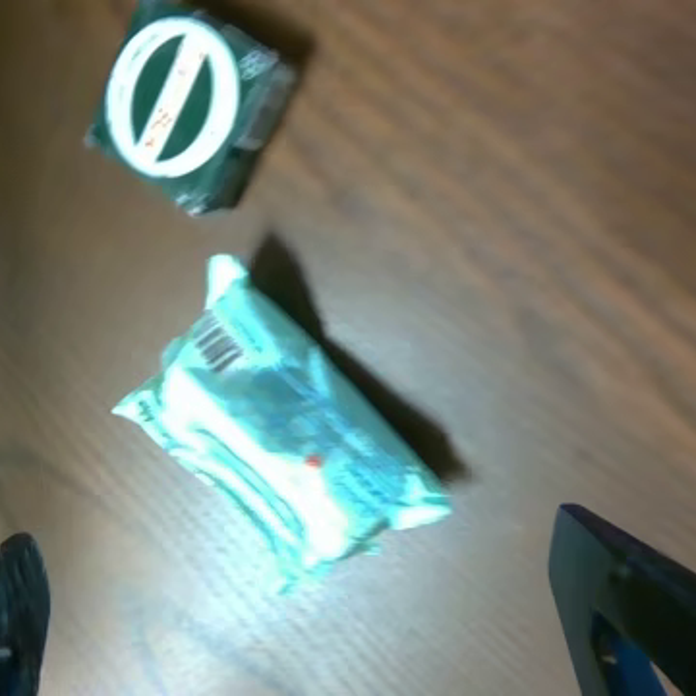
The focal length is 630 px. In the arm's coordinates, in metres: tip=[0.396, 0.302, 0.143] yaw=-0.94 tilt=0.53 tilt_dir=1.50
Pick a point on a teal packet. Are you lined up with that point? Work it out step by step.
Teal packet: at (250, 406)
Going straight down, the gripper lands at: (448, 405)
Gap right in the picture ≈ -0.064 m
Gap up in the picture ≈ -0.001 m
Picture right, in the arm's axes = (cos(yaw), sin(yaw)) = (cos(-0.94), sin(-0.94)) = (0.590, -0.808)
Picture up, in the arm's axes = (-sin(yaw), cos(yaw)) = (0.808, 0.590)
Move = gap right × picture right + gap up × picture up = -0.064 × (0.590, -0.808) + (-0.001) × (0.808, 0.590) = (-0.039, 0.051) m
Target = tip + move = (0.396, 0.302) + (-0.039, 0.051) = (0.357, 0.353) m
Length of the move = √((-0.039)² + 0.051²) = 0.064 m
Lined up (within 0.02 m)? 0.064 ≥ 0.02, so no
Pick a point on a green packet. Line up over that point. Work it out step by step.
Green packet: at (202, 84)
Going straight down, the gripper lands at: (448, 405)
Gap right in the picture ≈ -0.085 m
Gap up in the picture ≈ 0.116 m
Picture right, in the arm's axes = (cos(yaw), sin(yaw)) = (cos(-0.94), sin(-0.94)) = (0.590, -0.808)
Picture up, in the arm's axes = (-sin(yaw), cos(yaw)) = (0.808, 0.590)
Move = gap right × picture right + gap up × picture up = -0.085 × (0.590, -0.808) + 0.116 × (0.808, 0.590) = (0.044, 0.137) m
Target = tip + move = (0.396, 0.302) + (0.044, 0.137) = (0.440, 0.439) m
Length of the move = √(0.044² + 0.137²) = 0.144 m
Lined up to begin with (within 0.02 m)? 0.144 ≥ 0.02, so no
